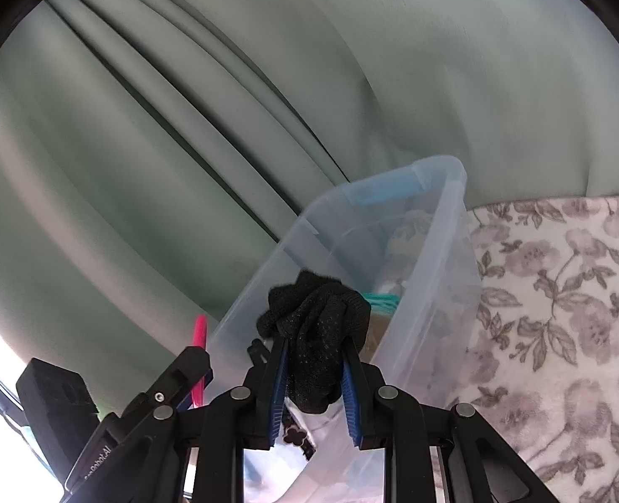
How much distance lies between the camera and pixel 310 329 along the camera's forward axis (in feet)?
0.37

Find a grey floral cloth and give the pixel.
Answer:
[557, 316]

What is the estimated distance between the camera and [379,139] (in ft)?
1.14

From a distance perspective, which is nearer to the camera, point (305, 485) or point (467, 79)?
point (305, 485)

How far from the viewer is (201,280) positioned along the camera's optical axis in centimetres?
31.9

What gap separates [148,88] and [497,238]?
0.51 metres

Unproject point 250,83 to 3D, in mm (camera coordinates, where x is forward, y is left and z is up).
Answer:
(299, 82, 237)

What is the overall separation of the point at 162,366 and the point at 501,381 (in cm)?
38.7

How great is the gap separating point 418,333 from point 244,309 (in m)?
0.19

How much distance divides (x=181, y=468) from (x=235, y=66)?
15.87 inches

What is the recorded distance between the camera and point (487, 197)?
1.029ft

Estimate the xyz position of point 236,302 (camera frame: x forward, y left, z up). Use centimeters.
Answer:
(27.1, 8.0, -5.5)

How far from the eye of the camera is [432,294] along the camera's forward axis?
13.1 cm

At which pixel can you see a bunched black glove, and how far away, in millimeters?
(314, 321), 116 millimeters

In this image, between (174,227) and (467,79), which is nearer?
(467,79)

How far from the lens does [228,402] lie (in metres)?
0.07

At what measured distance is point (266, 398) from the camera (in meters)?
0.07

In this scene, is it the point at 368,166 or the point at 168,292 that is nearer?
the point at 168,292

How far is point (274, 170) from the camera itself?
350 mm
